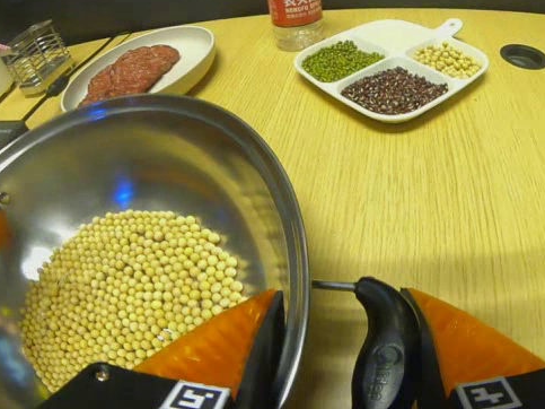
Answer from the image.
measured depth of the surface at (412,319):
0.116 m
measured depth of the surface at (69,94):
0.386 m
measured depth of the surface at (544,202):
0.184 m
measured depth of the surface at (377,55):
0.310 m
measured depth of the surface at (202,7):
0.483 m
measured depth of the surface at (52,114):
0.400 m
sensor-to-surface at (168,285) distance:
0.203 m
